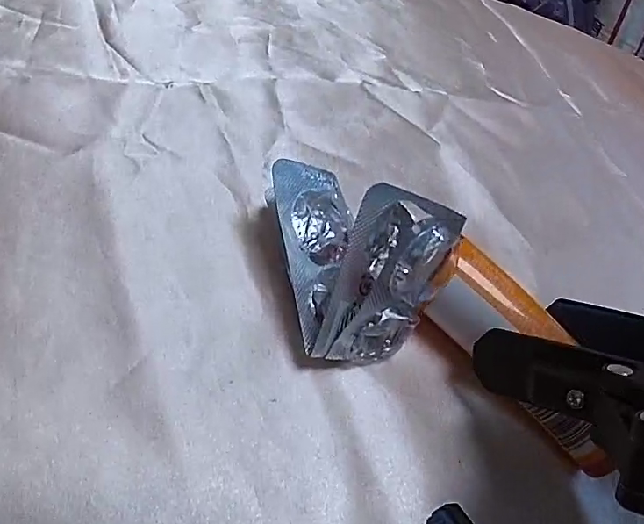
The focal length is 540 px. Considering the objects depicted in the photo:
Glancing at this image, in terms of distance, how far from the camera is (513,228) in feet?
0.728

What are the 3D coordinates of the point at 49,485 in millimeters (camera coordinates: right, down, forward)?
(-66, 54, 111)

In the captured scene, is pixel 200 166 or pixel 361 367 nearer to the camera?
pixel 361 367

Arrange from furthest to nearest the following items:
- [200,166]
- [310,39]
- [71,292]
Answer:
[310,39]
[200,166]
[71,292]

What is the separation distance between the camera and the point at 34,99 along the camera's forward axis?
186mm

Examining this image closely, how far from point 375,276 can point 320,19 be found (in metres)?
0.199

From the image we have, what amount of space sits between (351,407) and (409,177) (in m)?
0.105

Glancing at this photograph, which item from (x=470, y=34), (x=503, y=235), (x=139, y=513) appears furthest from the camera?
(x=470, y=34)

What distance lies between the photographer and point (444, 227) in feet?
0.474

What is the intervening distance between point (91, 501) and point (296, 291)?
0.258ft

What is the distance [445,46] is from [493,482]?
0.254 m

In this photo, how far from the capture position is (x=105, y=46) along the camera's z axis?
8.59 inches

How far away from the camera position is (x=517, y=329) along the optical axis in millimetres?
157

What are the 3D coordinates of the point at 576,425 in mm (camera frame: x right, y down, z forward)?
(82, 46, 151)

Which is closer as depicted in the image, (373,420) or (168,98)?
(373,420)

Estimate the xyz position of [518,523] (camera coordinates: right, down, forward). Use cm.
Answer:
(6.4, 7.6, 14.5)

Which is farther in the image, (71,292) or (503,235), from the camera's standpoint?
(503,235)

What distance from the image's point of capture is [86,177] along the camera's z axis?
0.557ft

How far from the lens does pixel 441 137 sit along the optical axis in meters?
0.244

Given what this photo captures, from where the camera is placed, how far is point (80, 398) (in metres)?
0.127

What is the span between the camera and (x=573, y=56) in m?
0.387

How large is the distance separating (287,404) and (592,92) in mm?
344

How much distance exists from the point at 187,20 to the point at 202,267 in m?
0.153
